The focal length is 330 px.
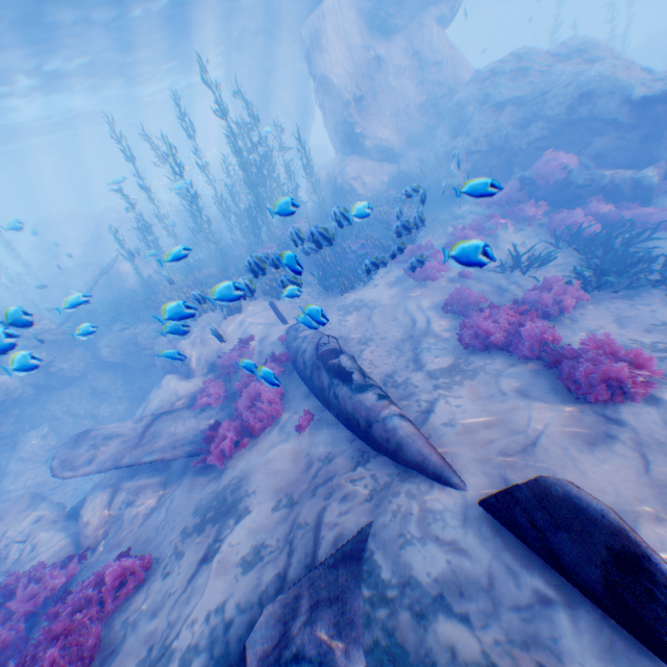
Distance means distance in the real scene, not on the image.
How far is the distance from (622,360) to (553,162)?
10.0 meters

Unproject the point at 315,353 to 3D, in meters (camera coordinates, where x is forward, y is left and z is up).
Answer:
(8.46, 0.46, -0.52)

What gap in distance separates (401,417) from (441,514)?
68.7 inches

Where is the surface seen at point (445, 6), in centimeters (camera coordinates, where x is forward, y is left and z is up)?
(1881, -632, 1843)

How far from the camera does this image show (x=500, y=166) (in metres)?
14.7

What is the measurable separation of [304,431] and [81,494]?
14.3 m

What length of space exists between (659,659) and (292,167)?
3600 centimetres

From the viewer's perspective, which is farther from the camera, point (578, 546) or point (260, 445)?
point (260, 445)

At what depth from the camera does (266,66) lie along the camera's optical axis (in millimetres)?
26766

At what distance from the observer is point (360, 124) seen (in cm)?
1795

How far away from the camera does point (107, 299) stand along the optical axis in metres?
18.8

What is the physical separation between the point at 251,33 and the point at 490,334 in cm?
2675

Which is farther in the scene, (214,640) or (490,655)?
(214,640)

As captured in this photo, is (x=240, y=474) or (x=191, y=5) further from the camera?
(x=191, y=5)

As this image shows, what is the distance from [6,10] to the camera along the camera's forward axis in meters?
13.7

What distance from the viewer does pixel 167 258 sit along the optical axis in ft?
18.1

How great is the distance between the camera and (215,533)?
206 inches

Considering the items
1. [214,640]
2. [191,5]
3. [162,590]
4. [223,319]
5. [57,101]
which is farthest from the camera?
[57,101]

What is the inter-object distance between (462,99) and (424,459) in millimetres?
18524

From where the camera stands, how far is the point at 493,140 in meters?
14.8

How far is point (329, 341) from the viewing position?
29.6ft

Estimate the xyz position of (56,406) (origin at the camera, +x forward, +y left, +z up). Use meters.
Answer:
(14.92, 12.38, -3.29)

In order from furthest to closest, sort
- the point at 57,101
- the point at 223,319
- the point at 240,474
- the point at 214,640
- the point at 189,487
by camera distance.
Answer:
1. the point at 57,101
2. the point at 223,319
3. the point at 189,487
4. the point at 240,474
5. the point at 214,640
